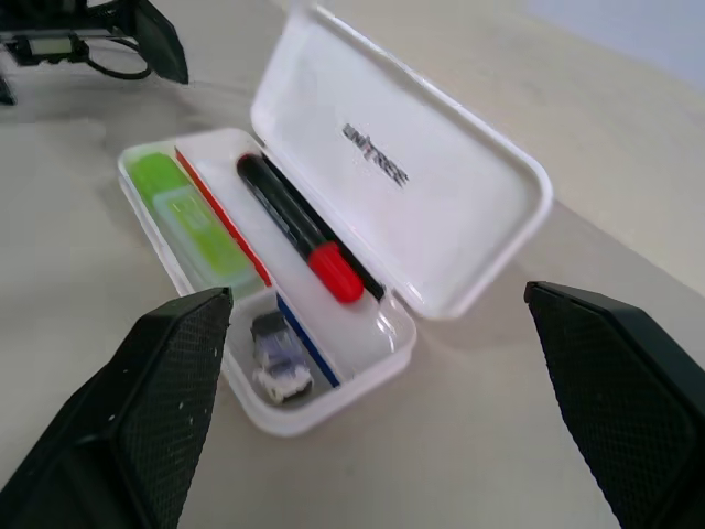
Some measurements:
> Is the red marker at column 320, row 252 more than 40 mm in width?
no
